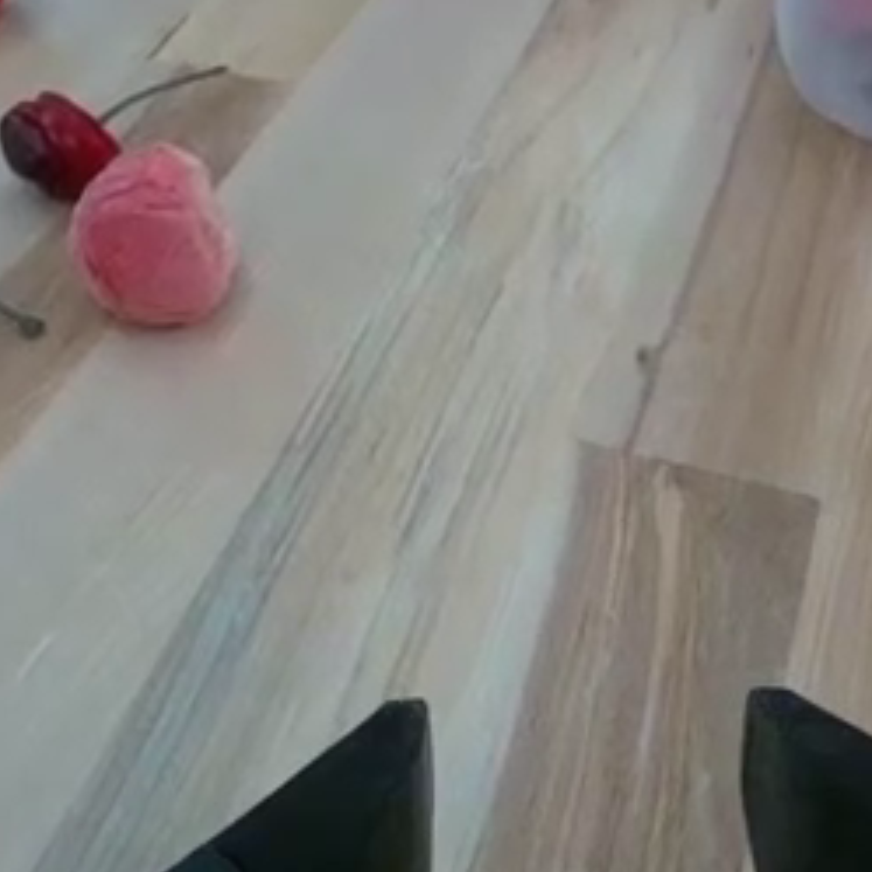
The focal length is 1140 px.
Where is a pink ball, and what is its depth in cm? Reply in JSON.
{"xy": [152, 236], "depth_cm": 19.6}
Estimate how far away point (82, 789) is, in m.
0.154
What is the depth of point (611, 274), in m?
0.217
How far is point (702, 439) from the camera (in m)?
0.192
